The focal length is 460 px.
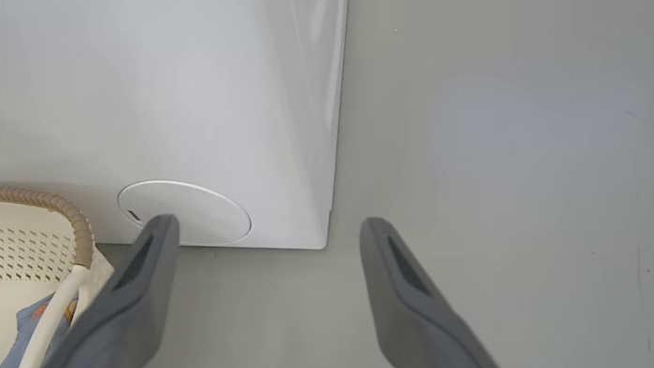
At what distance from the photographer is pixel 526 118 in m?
0.453

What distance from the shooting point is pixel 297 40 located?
257 mm

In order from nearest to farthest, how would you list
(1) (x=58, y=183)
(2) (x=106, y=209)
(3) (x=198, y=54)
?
(3) (x=198, y=54), (1) (x=58, y=183), (2) (x=106, y=209)

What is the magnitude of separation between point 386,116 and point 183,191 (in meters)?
0.238

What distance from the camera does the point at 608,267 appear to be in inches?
14.79

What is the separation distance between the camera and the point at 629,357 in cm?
34.4

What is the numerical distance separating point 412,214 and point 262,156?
184 millimetres

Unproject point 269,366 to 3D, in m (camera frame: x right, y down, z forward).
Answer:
(-0.045, 0.143, 0.364)

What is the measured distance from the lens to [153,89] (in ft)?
0.753

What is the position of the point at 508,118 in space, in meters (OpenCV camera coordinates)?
(0.169, -0.063, 0.456)

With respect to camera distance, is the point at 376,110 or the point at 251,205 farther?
the point at 376,110

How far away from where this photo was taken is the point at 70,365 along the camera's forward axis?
58mm

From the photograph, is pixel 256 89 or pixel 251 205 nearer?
pixel 256 89

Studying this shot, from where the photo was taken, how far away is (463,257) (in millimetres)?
392

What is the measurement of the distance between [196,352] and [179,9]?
290 millimetres

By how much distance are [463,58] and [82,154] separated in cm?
39.3

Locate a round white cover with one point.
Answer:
[184,211]

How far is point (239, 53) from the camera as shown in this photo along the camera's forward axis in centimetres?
20.9
